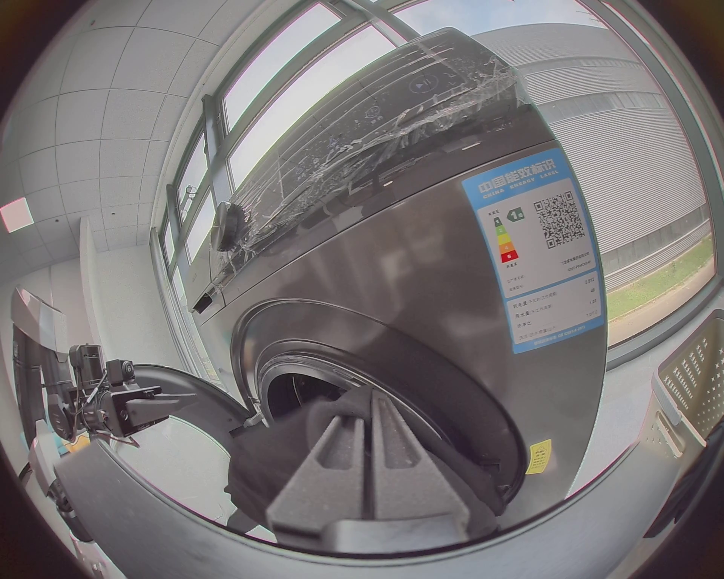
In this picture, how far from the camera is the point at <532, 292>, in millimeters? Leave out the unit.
90
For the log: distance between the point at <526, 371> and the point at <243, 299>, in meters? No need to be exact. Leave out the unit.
0.28
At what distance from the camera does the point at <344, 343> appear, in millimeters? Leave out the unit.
172
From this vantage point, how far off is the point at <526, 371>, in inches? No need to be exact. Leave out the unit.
4
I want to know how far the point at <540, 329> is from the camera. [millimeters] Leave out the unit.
91
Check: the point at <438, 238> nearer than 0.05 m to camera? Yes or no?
No
